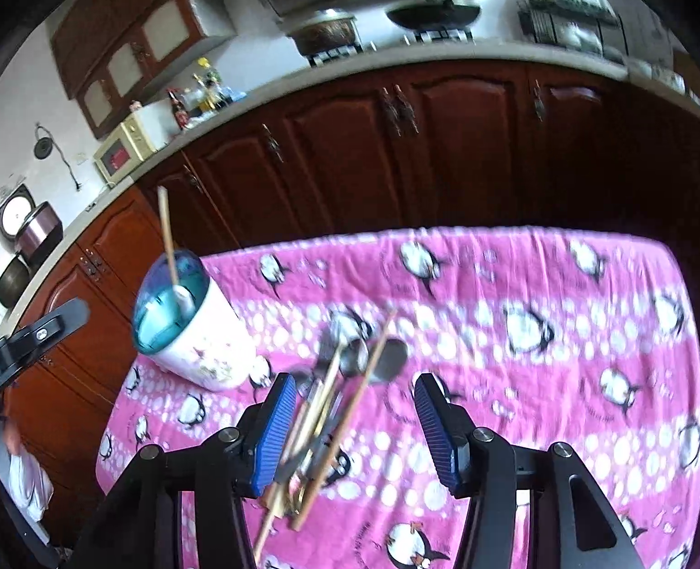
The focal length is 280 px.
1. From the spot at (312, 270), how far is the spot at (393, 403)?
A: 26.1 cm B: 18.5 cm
B
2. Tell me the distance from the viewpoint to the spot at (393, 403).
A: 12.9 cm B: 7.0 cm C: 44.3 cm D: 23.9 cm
D
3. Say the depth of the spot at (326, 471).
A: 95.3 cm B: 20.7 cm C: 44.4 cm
B
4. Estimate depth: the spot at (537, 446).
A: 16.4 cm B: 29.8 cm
A
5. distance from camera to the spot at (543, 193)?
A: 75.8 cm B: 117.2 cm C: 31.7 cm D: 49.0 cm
A
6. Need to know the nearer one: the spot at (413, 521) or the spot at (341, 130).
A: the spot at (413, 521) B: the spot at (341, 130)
A
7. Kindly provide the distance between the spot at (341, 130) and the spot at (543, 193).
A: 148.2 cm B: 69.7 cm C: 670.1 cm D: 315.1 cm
B
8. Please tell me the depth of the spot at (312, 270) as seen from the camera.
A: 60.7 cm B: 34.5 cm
B
